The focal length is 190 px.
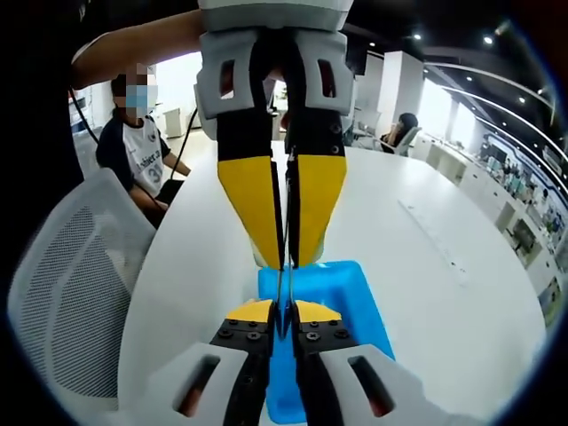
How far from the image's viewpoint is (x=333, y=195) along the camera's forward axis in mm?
73

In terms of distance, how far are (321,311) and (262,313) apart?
32 mm

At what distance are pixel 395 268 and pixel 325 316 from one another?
25.4 centimetres

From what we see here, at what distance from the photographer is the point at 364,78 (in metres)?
3.015

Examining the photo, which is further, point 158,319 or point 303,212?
point 158,319

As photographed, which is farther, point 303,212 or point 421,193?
point 421,193

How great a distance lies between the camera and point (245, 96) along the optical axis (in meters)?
0.066

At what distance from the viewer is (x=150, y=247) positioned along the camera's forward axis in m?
0.262

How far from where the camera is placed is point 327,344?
61 mm

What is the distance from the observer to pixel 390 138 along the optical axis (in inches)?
70.72

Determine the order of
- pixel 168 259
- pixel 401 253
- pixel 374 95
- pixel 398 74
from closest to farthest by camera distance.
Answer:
pixel 168 259
pixel 401 253
pixel 398 74
pixel 374 95

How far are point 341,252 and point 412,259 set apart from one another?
14.8 cm

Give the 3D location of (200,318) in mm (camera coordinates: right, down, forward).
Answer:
(-106, 124, 189)

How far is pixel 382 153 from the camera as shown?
81.0 cm

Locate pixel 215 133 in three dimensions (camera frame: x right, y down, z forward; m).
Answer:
(-0.030, -0.035, 0.070)

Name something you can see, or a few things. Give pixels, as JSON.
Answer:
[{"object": "thin dark metal tweezers", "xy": [290, 282]}]

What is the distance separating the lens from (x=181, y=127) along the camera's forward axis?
3303 mm

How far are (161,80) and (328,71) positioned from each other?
4610mm
